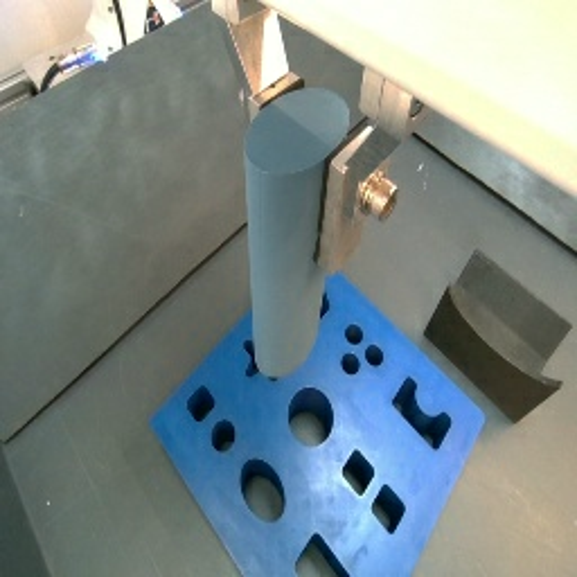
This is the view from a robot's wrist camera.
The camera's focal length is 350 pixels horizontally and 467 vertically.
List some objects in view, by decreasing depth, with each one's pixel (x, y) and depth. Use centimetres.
1. dark gray curved block: [487, 325]; 42.6 cm
2. blue board with holes: [348, 463]; 35.1 cm

